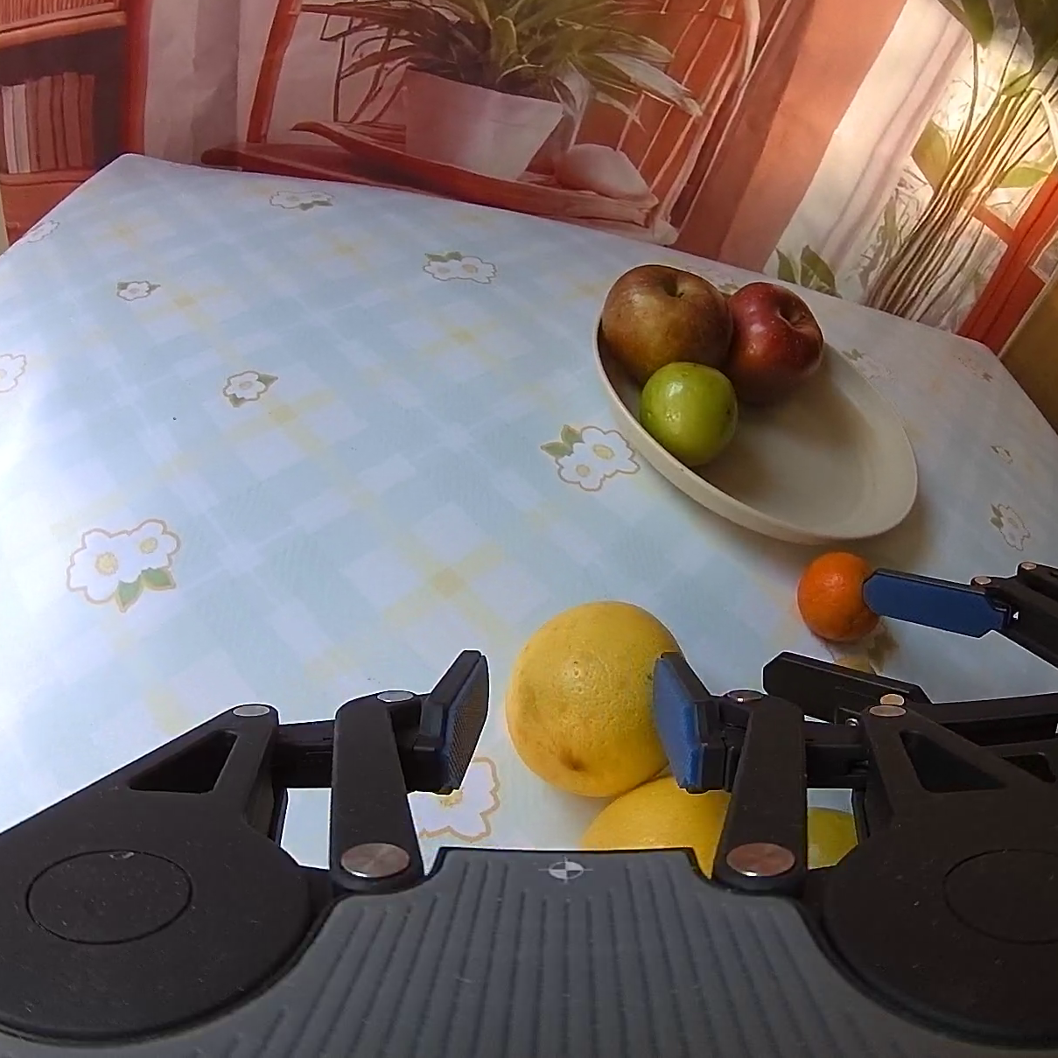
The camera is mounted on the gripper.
If a cloth is pulled across the picture starting from the right edge, which gets covered first: the plant at x=493, y=96 or the green apple at x=686, y=411?
A) the green apple
B) the plant
A
Trading the positions of the plant at x=493, y=96 and the tangerine at x=830, y=595, which of them, the tangerine at x=830, y=595 or the plant at x=493, y=96, moves to the left?
A) the tangerine
B) the plant
A
If you widened the canvas to add room next to the tangerine at x=830, y=595 on the side away from the large yellow citrus at x=581, y=700, which edge would you extend, right or left?
A) left
B) right
B
If the green apple at x=686, y=411 and the large yellow citrus at x=581, y=700 swapped places, would the green apple at x=686, y=411 end up farther from the camera than it is now?
A) no
B) yes
A
